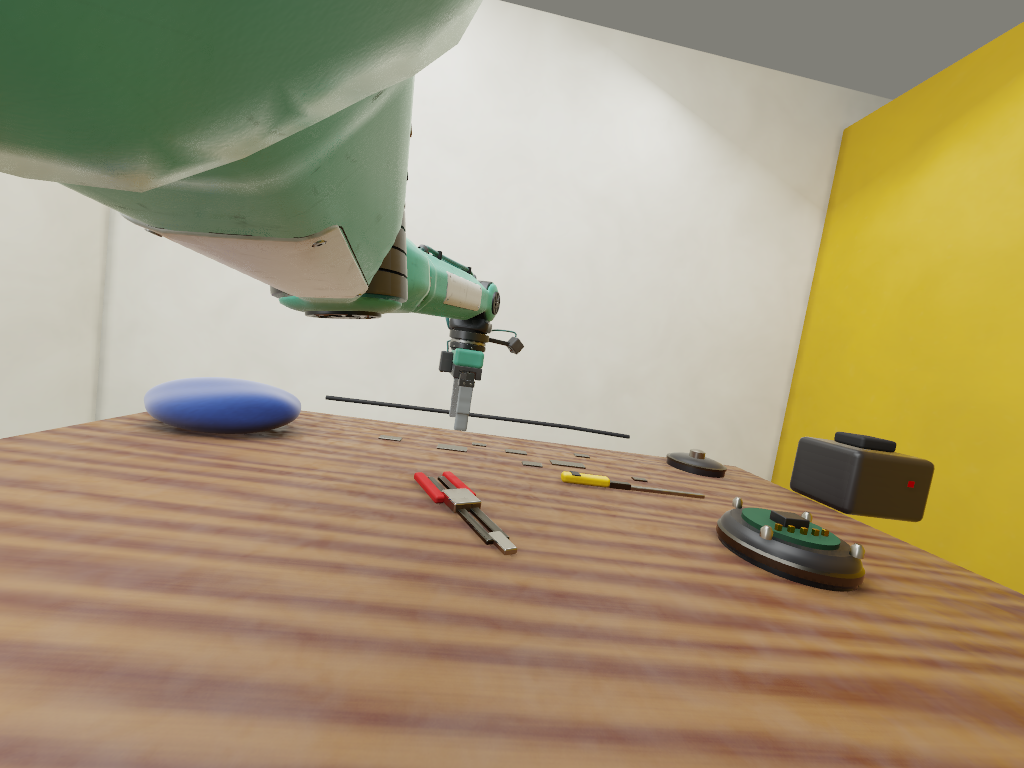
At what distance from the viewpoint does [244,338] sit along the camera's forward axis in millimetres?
1783

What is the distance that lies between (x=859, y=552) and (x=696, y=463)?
559 millimetres

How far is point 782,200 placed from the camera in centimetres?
197.2

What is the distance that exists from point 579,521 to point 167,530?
0.554 m

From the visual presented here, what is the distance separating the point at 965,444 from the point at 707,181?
149.6 centimetres

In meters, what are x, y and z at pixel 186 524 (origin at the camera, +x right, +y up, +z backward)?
(-0.391, -0.169, -0.456)

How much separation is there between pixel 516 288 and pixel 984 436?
1.796 metres

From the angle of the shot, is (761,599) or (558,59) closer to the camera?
(761,599)

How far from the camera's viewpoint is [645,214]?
191.1 centimetres

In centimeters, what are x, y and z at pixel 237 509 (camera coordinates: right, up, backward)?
(-36.8, -16.8, -50.9)

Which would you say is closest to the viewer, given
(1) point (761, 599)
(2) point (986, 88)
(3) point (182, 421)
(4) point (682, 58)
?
(1) point (761, 599)

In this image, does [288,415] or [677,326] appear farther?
[677,326]

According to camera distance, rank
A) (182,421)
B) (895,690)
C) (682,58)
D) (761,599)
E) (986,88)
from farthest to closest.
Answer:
1. (682,58)
2. (986,88)
3. (182,421)
4. (761,599)
5. (895,690)

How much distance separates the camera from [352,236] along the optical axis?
0.126 m

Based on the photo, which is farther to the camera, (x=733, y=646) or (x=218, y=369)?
(x=218, y=369)

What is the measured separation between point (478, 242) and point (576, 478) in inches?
54.57

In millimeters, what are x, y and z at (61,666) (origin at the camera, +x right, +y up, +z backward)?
(-311, -195, -262)

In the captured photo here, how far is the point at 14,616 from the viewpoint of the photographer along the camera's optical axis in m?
0.296

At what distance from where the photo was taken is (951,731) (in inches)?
12.69

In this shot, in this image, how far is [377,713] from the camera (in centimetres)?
26.3

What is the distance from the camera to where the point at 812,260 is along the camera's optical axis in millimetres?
2017

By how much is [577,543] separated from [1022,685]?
47.1 cm

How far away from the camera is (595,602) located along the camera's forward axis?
425 mm
